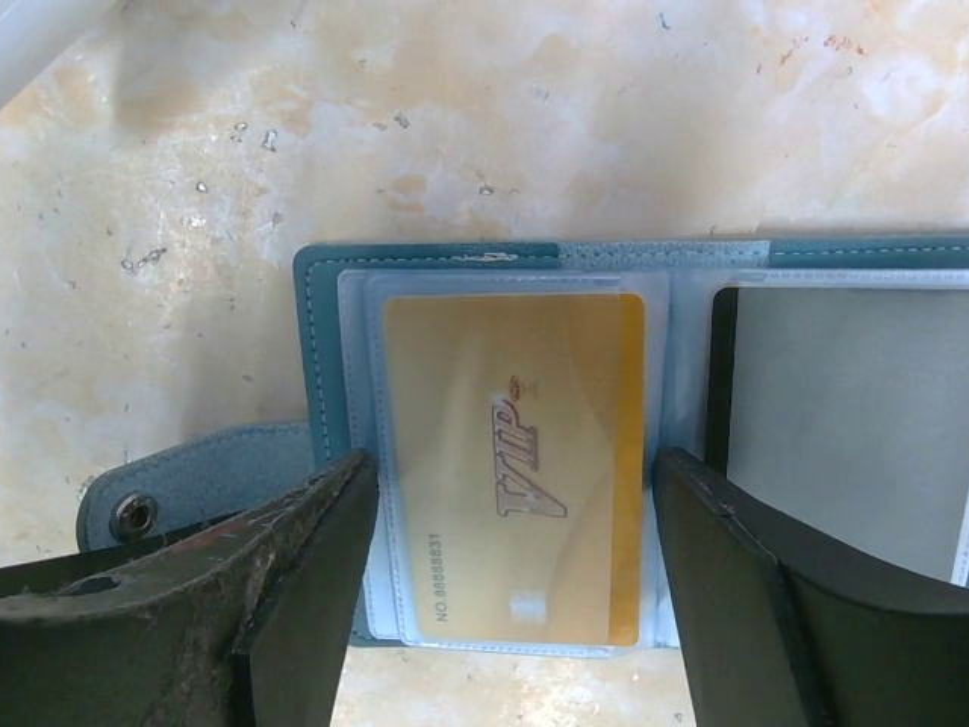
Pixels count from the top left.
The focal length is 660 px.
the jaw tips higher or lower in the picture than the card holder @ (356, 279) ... Lower.
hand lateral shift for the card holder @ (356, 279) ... Left 34 millimetres.
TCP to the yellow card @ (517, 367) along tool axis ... 10 millimetres.
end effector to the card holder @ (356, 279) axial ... 24 millimetres.
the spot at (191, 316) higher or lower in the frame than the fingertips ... Higher.
